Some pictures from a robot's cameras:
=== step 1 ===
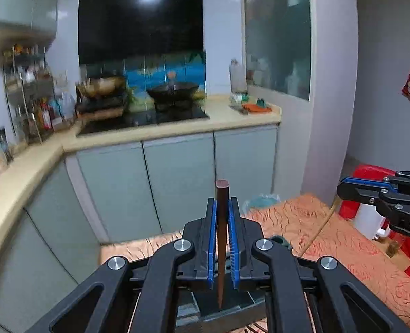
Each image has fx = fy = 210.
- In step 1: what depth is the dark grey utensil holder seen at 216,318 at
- 0.229 metres
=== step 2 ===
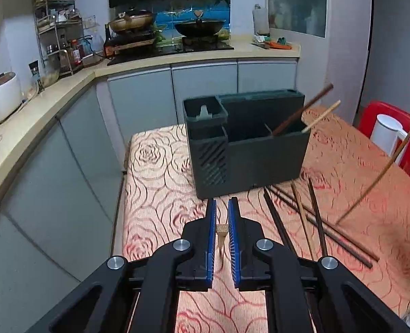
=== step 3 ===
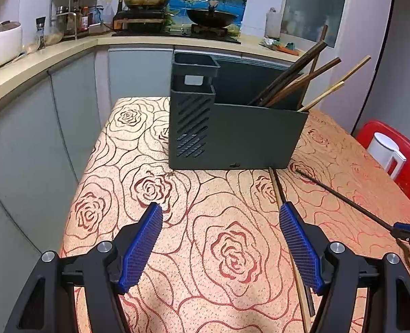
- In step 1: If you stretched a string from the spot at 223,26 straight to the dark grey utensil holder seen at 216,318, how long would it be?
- 1.612 metres
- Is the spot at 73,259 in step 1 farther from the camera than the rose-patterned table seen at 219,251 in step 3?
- Yes
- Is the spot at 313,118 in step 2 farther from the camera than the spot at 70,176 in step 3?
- No
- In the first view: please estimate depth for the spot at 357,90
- 1.690 metres
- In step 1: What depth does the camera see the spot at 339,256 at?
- 0.397 metres
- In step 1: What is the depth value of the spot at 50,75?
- 1.030 metres
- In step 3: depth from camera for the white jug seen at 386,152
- 0.578 metres
